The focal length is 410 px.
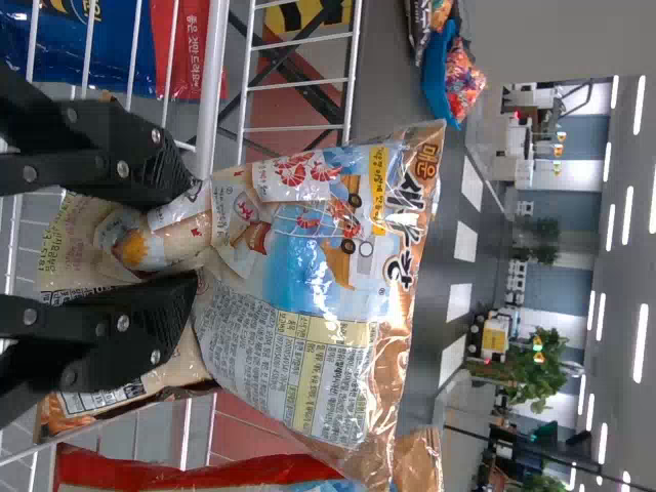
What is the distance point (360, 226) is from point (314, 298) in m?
0.033

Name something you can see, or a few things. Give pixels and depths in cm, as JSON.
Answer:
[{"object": "held snack bag", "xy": [308, 247], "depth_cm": 15.4}]

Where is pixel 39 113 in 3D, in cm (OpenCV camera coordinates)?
(-7.7, -3.5, 10.6)

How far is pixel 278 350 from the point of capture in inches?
6.13

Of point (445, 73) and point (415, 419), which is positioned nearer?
point (445, 73)

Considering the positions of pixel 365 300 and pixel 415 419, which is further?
pixel 415 419

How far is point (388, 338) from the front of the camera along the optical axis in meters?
0.162

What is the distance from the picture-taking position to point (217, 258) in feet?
0.556

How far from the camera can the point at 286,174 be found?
0.531ft

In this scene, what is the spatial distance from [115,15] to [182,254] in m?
0.170

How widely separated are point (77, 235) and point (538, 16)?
1.670 m

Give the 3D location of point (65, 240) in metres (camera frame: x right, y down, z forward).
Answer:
(-0.114, -0.001, 0.171)

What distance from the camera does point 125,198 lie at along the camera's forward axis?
14.3cm

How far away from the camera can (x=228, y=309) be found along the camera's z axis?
0.542ft

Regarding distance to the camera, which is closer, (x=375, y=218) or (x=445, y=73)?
(x=375, y=218)

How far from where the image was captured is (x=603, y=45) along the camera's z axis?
1.475 metres

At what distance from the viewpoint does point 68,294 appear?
16.6 centimetres

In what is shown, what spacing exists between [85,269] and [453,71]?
4.148ft
